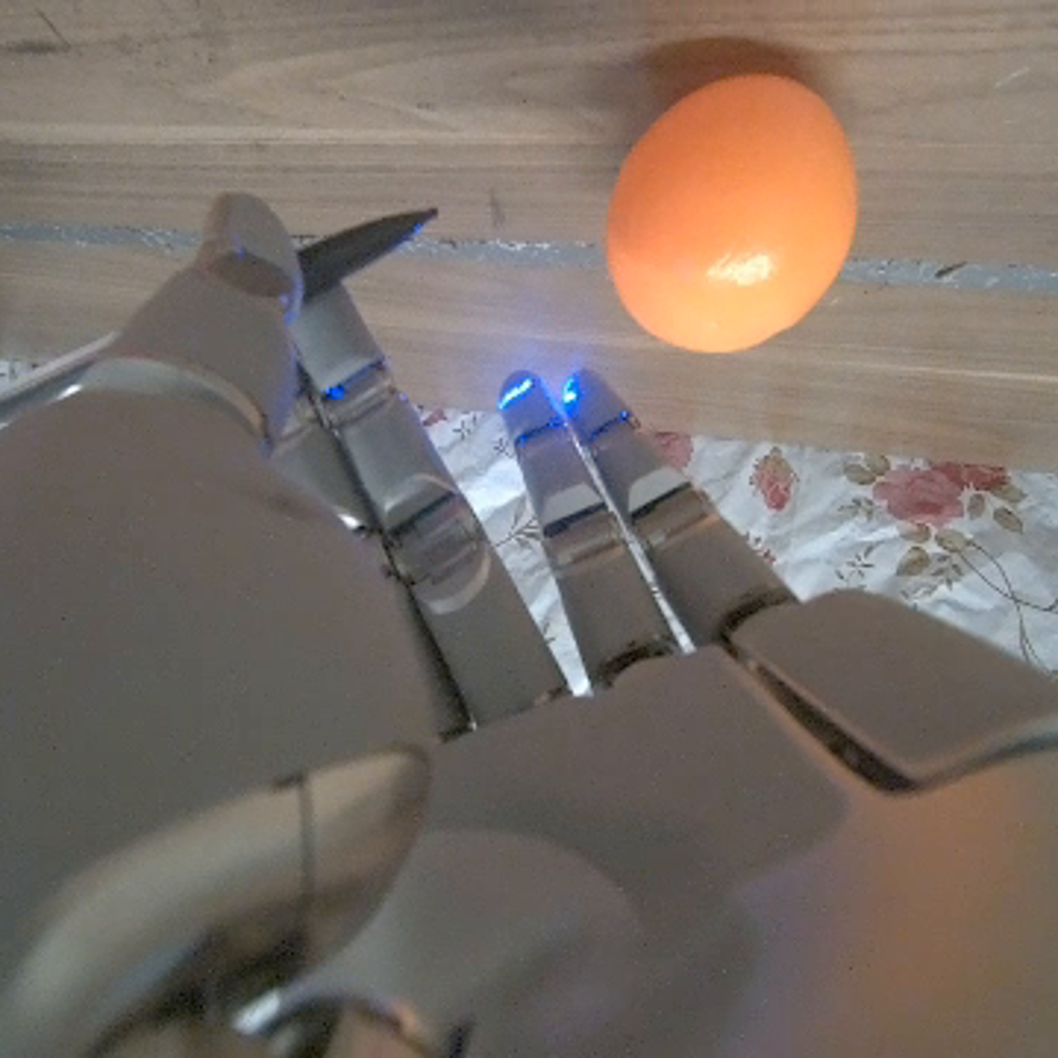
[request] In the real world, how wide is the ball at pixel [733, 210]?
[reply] 7.2 centimetres.
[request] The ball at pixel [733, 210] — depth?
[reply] 18.5 centimetres.
